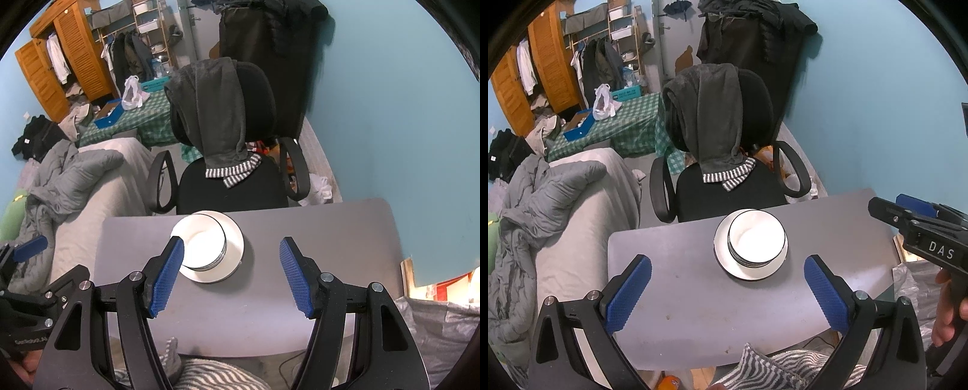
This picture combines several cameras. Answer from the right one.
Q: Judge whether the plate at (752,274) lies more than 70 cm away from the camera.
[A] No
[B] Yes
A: A
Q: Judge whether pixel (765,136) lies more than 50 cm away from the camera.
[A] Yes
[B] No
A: A
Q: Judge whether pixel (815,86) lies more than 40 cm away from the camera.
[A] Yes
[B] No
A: A
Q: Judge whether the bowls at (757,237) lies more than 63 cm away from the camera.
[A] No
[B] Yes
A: A
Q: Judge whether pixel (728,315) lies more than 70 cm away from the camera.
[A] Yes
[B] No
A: B
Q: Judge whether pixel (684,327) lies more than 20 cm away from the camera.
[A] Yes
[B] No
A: A
